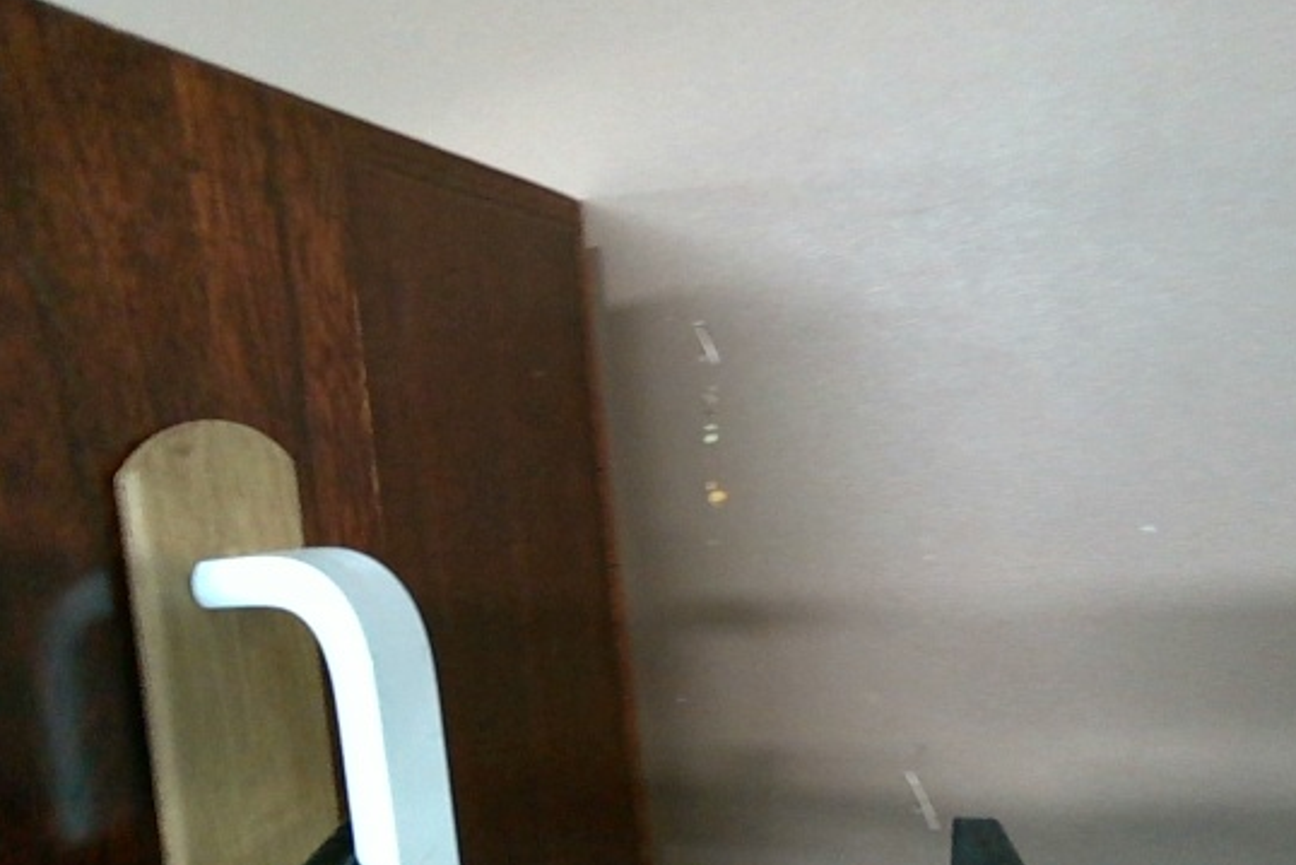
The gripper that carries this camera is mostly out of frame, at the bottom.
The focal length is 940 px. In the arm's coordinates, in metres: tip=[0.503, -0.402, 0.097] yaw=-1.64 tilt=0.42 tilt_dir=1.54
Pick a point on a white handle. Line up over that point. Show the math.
White handle: pixel (393, 793)
Going straight down, the gripper lands at: (858, 669)
Error right in the picture ~ -0.020 m
Error up in the picture ~ 0.025 m (measured parallel to the ground, though from here the point appears below the landing spot)
Picture right, in the arm's axes = (cos(yaw), sin(yaw)) = (cos(-1.64), sin(-1.64)) = (-0.069, -0.998)
Picture up, in the arm's axes = (-sin(yaw), cos(yaw)) = (0.998, -0.069)
Move = error right * picture right + error up * picture up = -0.020 * (-0.069, -0.998) + 0.025 * (0.998, -0.069) = (0.026, 0.018) m
New position = tip + move = (0.503, -0.402) + (0.026, 0.018) = (0.529, -0.384) m
Distance to move = sqrt(0.026**2 + 0.018**2) = 0.032 m
Lined up before moving (within 0.02 m)? 0.032 >= 0.02, so no
